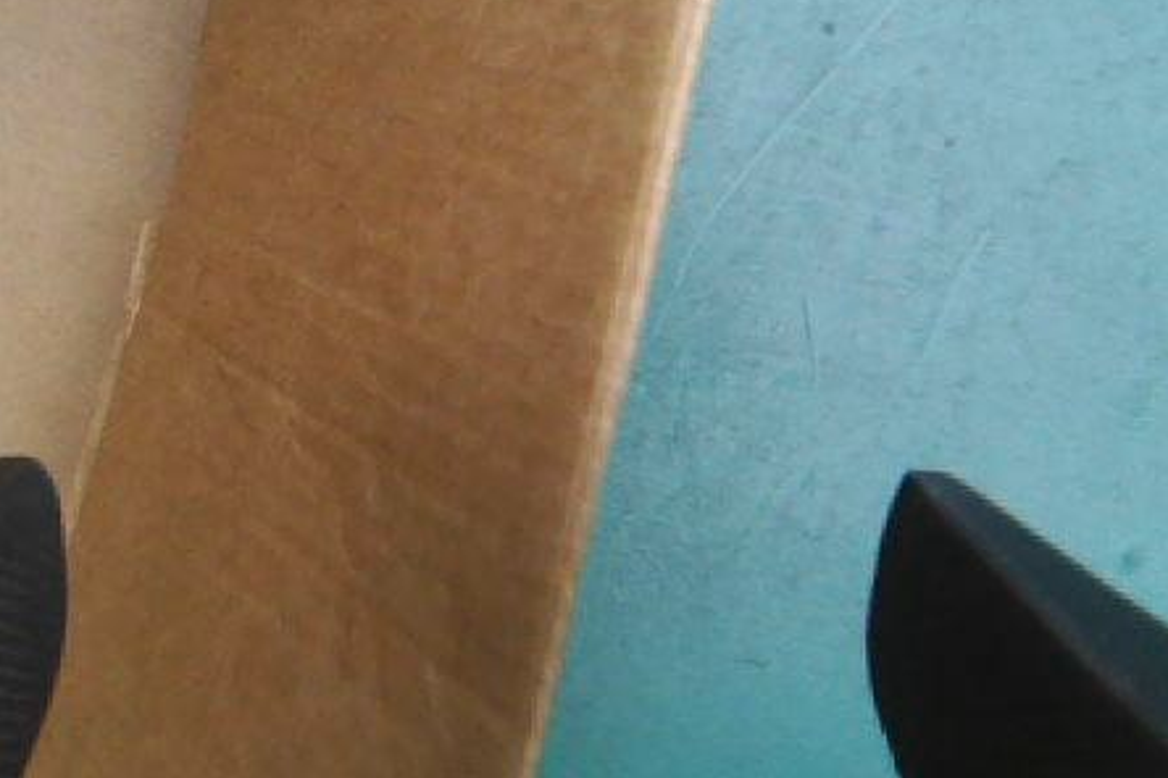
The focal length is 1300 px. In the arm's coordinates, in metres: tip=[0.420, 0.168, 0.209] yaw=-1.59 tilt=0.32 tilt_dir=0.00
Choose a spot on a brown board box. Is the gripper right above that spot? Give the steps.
Brown board box: pixel (159, 53)
Spot straight below the gripper: (469, 500)
Offset right in the picture ≈ -0.058 m
Offset up in the picture ≈ 0.056 m
Picture right, in the arm's axes = (cos(yaw), sin(yaw)) = (cos(-1.59), sin(-1.59)) = (-0.019, -1.000)
Picture up, in the arm's axes = (-sin(yaw), cos(yaw)) = (1.000, -0.019)
Move = offset right × picture right + offset up × picture up = -0.058 × (-0.019, -1.000) + 0.056 × (1.000, -0.019) = (0.057, 0.057) m
Target = tip + move = (0.420, 0.168) + (0.057, 0.057) = (0.477, 0.225) m
Distance to move = √(0.057² + 0.057²) = 0.081 m
Lined up (within 0.02 m)? 0.081 ≥ 0.02, so no
